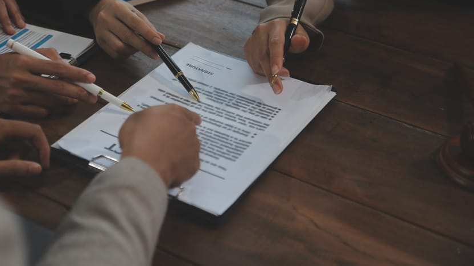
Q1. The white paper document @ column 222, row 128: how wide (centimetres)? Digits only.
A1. 18.2

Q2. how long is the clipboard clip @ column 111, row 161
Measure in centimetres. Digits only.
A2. 10.0

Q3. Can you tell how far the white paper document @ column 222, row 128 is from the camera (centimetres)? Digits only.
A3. 94.8

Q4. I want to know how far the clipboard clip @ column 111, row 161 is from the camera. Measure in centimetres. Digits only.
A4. 89.7

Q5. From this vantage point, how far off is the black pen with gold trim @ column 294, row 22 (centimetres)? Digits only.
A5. 106.7

